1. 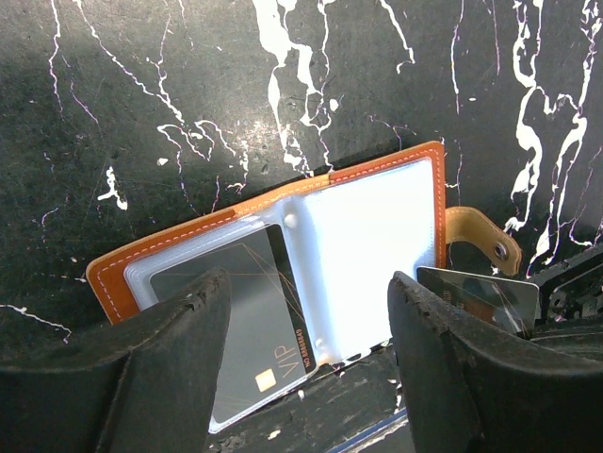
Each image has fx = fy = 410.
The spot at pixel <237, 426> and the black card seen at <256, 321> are seventy-nine millimetres apart.
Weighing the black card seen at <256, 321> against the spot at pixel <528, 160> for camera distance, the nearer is the black card seen at <256, 321>.
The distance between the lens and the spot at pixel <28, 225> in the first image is one hundred thirty-eight millimetres.
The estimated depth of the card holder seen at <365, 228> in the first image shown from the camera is one hundred eighty millimetres.
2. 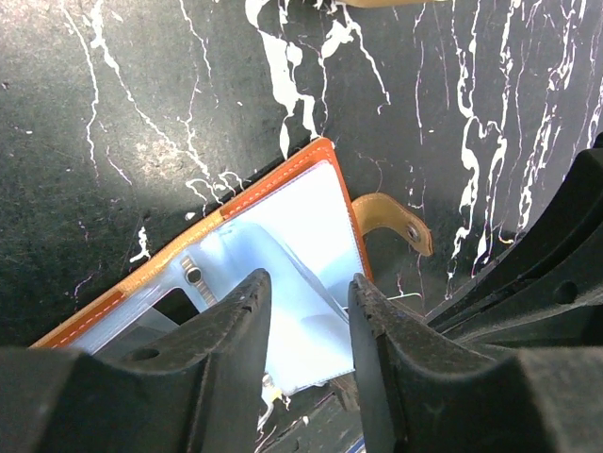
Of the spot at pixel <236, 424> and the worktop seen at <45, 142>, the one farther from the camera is the worktop seen at <45, 142>.
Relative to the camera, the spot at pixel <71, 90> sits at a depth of one hundred fifteen millimetres.
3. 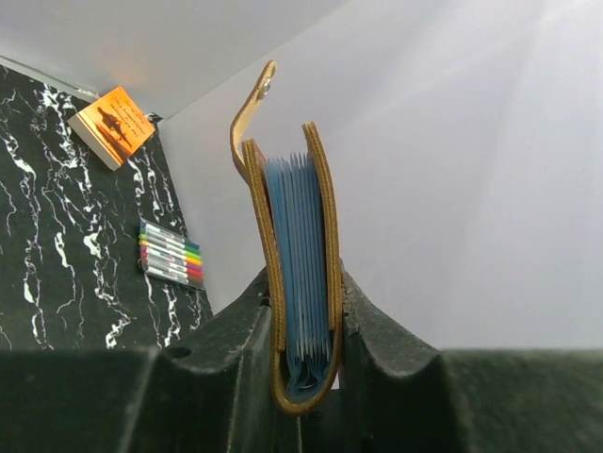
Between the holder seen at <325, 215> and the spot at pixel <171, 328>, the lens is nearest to the holder seen at <325, 215>.
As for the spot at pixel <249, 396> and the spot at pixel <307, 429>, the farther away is the spot at pixel <307, 429>.
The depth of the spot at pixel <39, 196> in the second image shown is one hundred seventeen millimetres.
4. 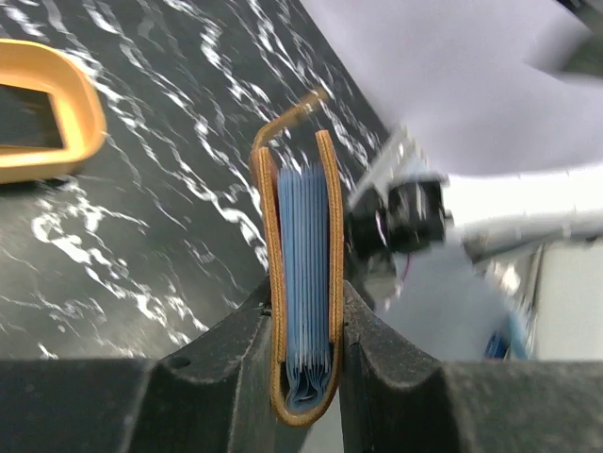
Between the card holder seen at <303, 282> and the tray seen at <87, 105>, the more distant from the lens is the tray.
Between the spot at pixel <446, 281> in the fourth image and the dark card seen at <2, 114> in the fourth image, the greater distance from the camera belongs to the spot at pixel <446, 281> in the fourth image.
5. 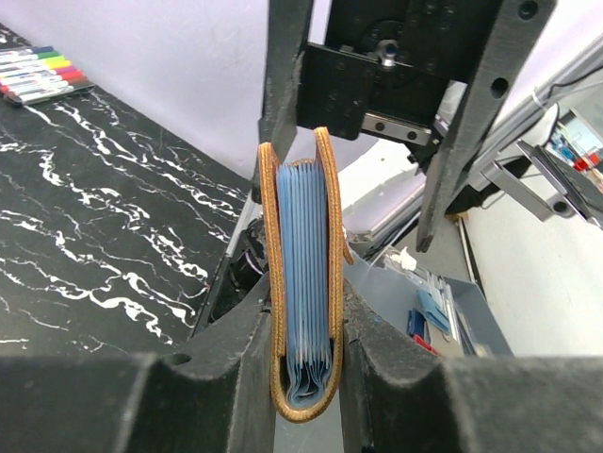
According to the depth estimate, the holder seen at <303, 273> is one hundred six millimetres from the camera.
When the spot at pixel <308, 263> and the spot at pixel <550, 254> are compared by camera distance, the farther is the spot at pixel <550, 254>.
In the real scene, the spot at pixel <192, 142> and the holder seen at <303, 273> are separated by seven hundred fifty millimetres, point to point.
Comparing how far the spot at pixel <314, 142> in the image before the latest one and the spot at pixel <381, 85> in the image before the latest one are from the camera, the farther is the spot at pixel <381, 85> in the image before the latest one.
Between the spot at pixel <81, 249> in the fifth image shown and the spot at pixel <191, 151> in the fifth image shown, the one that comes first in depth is the spot at pixel <81, 249> in the fifth image shown.
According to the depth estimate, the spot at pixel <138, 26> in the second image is one hundred twenty-one millimetres from the camera.
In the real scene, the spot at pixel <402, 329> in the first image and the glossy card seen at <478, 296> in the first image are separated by seventy-nine millimetres, point to point.
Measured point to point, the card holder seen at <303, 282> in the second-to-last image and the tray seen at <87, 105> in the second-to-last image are three hundred twenty-seven millimetres apart.
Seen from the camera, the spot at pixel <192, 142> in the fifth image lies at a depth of eight hundred three millimetres.
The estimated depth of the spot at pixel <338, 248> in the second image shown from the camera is one hundred ninety millimetres.
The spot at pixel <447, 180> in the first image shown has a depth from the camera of two hundred thirteen millimetres.
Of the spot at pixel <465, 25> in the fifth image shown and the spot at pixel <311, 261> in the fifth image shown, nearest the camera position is the spot at pixel <311, 261> in the fifth image shown.
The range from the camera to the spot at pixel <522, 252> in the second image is one hundred sixty-seven millimetres.
